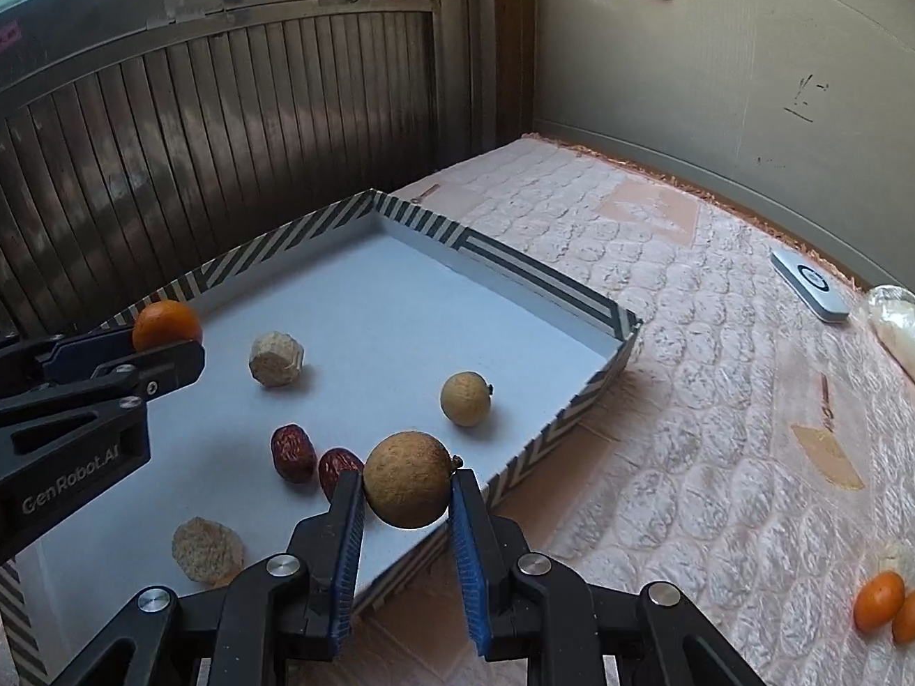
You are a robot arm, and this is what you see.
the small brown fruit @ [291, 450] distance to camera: 17.9 cm
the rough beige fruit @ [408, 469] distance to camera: 11.2 cm
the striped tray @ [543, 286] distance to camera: 23.6 cm
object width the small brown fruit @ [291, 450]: 1.9 cm
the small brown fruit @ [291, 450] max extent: 2.7 cm
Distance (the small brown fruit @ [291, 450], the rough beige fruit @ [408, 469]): 8.3 cm
